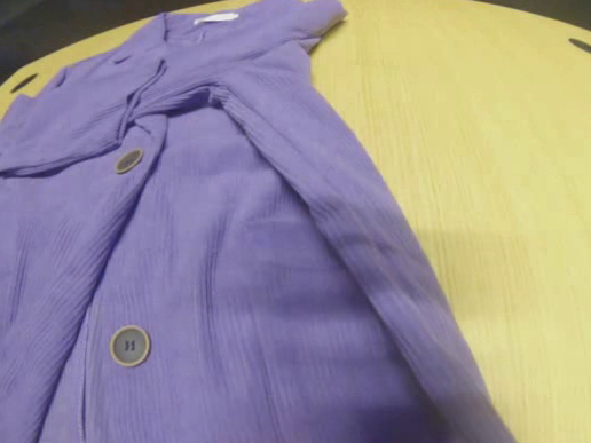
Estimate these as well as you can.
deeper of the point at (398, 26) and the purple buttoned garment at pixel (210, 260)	point at (398, 26)
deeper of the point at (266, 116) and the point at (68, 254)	point at (266, 116)
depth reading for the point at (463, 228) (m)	0.177
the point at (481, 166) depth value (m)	0.204
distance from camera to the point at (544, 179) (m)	0.194
